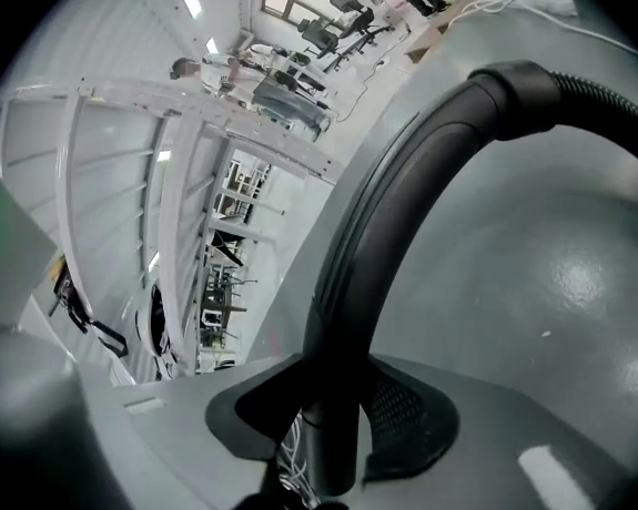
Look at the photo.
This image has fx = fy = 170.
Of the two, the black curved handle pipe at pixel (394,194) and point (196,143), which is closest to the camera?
The black curved handle pipe at pixel (394,194).
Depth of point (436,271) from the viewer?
16.2 centimetres.
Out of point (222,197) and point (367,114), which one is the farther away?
Point (222,197).
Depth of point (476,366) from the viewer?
9.8 centimetres.
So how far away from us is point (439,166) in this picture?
6.1 centimetres.
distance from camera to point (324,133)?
158.4 centimetres.
